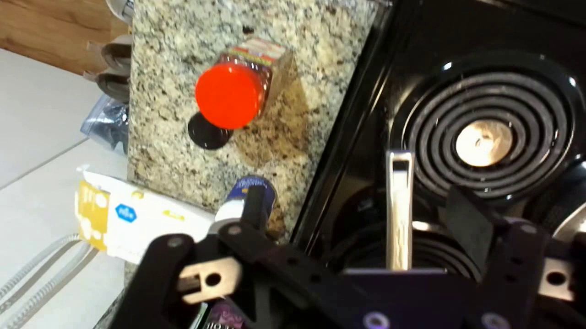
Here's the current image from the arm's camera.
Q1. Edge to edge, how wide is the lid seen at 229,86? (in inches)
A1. 2

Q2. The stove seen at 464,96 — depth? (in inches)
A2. 13

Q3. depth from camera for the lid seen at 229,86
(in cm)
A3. 27

